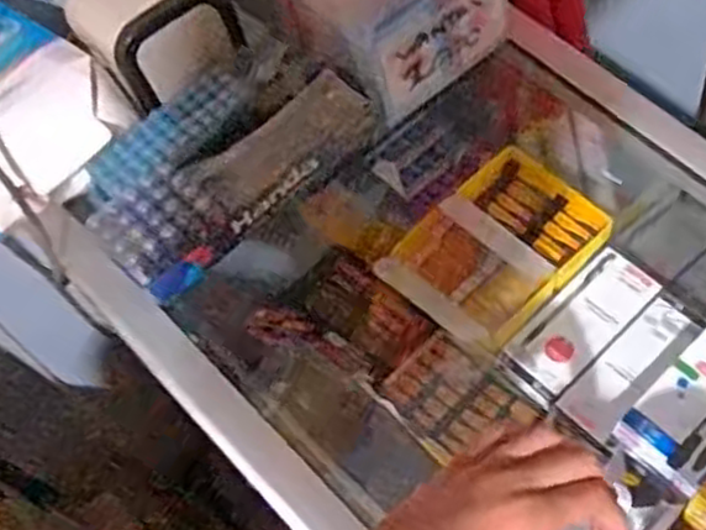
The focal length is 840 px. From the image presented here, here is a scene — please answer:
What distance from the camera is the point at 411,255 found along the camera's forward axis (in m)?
0.756

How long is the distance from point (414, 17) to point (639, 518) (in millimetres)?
395

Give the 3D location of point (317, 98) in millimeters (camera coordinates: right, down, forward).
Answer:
(-20, -108, 582)

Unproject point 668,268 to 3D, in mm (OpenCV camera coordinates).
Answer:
(283, 3, 722)

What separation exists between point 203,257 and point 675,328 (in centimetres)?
39.4

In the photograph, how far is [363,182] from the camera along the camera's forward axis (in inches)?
33.08

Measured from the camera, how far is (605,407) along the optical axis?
0.671 m

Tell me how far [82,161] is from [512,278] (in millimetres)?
348

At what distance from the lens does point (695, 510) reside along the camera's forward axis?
22.18 inches

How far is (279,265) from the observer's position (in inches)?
33.07

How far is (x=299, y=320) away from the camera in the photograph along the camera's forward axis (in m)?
0.758

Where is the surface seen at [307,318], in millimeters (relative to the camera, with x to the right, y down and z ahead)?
(-36, 48, 760)

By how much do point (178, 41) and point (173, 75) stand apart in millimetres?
22

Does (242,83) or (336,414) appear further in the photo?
(336,414)

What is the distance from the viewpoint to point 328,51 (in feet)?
1.926

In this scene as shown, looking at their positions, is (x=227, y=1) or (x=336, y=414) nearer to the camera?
(x=227, y=1)

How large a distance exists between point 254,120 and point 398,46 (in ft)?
0.353

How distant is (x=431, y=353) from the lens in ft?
2.469

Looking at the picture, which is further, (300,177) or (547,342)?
(547,342)

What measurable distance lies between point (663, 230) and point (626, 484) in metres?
0.253

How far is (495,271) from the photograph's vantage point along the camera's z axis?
2.435ft
